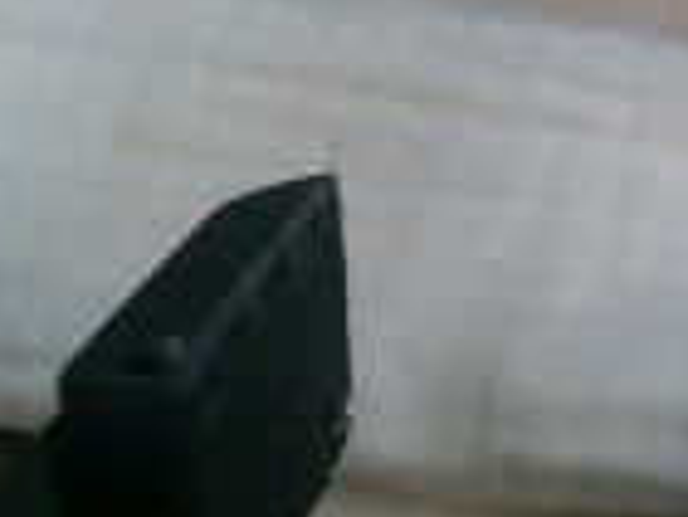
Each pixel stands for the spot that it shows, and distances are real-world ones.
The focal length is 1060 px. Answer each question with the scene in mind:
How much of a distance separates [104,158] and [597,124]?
0.074m

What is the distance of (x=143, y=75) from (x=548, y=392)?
0.081m

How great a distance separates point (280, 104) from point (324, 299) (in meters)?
0.083

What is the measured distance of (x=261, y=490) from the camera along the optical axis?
80 millimetres

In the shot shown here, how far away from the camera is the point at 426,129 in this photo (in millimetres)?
164

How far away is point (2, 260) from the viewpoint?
0.166 m

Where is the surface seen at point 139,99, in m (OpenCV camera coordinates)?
(-0.030, -0.025, 0.174)

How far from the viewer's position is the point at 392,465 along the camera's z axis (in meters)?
0.144

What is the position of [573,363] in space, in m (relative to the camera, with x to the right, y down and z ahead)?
(0.032, 0.015, 0.146)

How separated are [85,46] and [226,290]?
4.41 inches

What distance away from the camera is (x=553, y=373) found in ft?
0.477

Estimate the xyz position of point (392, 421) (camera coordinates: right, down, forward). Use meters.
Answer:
(0.007, 0.022, 0.147)

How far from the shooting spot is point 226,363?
7.4cm

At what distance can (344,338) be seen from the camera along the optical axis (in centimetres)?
9.6

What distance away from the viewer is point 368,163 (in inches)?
6.41

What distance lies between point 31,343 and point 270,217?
0.261 feet

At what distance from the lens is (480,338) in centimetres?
14.9
